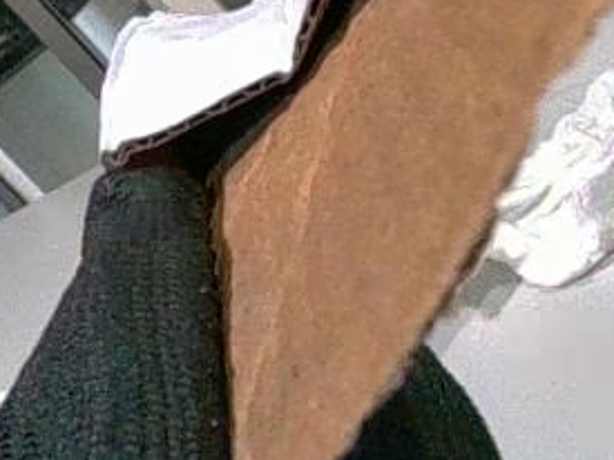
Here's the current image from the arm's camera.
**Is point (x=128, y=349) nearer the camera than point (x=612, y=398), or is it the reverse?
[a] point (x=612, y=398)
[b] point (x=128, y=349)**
[b] point (x=128, y=349)

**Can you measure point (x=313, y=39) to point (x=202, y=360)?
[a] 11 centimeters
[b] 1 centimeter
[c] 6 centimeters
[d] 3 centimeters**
[d] 3 centimeters

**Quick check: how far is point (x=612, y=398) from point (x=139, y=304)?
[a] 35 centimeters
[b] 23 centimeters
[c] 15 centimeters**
[b] 23 centimeters

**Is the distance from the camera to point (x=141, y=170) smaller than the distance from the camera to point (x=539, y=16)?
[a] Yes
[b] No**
[b] No

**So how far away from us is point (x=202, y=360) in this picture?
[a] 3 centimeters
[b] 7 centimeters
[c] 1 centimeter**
[b] 7 centimeters

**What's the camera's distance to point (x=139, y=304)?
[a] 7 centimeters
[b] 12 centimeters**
[a] 7 centimeters

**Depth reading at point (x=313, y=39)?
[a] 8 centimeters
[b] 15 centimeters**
[a] 8 centimeters

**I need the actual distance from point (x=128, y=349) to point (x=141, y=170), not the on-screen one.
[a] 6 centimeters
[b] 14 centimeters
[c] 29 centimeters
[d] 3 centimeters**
[d] 3 centimeters

